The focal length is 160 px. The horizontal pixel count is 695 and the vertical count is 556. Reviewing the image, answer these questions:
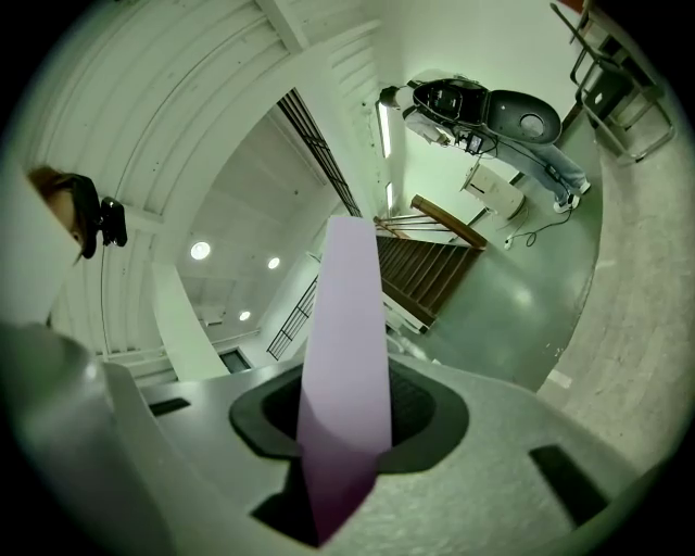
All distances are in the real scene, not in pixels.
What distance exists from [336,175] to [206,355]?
13.369ft

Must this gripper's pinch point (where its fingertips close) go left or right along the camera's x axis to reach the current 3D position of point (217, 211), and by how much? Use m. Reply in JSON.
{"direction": "left", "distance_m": 4.039}

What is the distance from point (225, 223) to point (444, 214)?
19.587 ft

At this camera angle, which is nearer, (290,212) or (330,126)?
(330,126)

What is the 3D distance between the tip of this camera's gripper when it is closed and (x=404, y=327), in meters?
3.661

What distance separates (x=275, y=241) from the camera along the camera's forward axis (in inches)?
260.43

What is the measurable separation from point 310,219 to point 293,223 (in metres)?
0.752

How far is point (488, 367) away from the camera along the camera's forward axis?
73.3 cm

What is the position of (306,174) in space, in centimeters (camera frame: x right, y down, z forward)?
(-174.5, -412.4, 602.3)

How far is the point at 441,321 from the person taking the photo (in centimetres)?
186.3

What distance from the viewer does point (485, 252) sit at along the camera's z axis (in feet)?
5.838

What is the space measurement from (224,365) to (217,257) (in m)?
5.598

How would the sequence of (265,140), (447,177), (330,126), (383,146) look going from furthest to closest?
(265,140), (447,177), (383,146), (330,126)

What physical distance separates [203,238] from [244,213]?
1597 mm

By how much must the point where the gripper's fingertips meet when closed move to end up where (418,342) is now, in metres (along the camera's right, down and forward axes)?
(0.977, 0.904, 1.982)

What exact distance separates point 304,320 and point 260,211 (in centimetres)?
487.5

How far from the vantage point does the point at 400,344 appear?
2.347 metres

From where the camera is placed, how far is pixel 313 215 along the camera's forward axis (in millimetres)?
6972

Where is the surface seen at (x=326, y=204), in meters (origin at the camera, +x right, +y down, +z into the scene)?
(-1.014, -3.096, 6.912)

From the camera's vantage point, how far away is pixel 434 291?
2356mm

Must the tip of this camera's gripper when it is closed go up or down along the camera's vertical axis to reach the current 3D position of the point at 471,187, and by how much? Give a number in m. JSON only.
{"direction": "up", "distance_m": 1.122}

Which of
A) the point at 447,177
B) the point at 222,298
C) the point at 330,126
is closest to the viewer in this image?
the point at 330,126

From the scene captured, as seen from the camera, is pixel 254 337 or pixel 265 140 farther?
pixel 254 337

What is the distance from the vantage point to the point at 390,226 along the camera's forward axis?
4272 mm

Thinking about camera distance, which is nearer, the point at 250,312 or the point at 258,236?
the point at 258,236

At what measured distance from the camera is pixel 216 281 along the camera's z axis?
16.840ft

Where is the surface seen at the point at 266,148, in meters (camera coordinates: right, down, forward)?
(-2.646, -4.046, 4.149)
